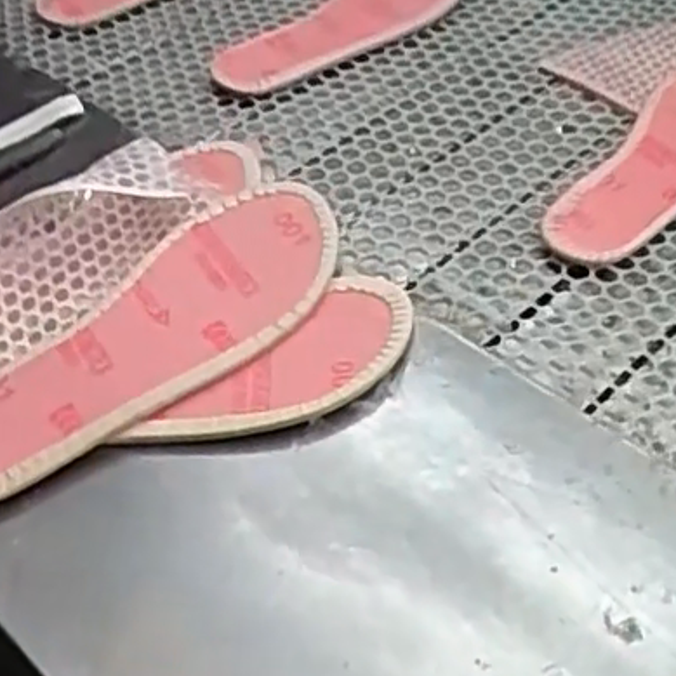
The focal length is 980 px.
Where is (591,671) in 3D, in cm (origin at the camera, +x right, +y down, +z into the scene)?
(10.0, 13.2, 37.9)

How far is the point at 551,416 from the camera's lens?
1.501 feet

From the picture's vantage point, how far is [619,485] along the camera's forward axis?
429mm

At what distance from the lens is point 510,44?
72.8cm

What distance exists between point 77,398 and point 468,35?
43.3 centimetres

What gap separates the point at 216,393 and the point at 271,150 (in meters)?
0.239

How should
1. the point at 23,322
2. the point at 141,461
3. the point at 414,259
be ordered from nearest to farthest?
the point at 141,461 < the point at 23,322 < the point at 414,259

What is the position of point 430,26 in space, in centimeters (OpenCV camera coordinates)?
(6.9, -23.3, 74.1)

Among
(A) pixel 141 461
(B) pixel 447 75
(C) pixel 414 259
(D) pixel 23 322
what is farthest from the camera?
(B) pixel 447 75

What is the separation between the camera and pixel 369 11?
75.5 centimetres

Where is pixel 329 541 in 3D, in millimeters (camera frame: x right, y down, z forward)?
(-4, 90, 427)

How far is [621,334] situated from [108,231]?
0.937 feet

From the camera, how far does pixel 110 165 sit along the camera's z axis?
54.0 cm

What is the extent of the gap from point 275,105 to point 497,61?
0.548 feet

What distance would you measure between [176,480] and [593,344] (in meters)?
0.229

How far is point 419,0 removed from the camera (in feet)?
2.465

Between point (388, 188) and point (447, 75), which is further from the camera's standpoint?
point (447, 75)

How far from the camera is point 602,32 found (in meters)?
0.726

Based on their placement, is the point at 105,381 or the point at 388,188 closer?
the point at 105,381

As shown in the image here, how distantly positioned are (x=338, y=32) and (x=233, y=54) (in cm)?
8.0

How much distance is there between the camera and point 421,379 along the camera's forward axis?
0.483 m

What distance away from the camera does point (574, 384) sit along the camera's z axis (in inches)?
19.80

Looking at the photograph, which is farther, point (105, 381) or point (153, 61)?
point (153, 61)
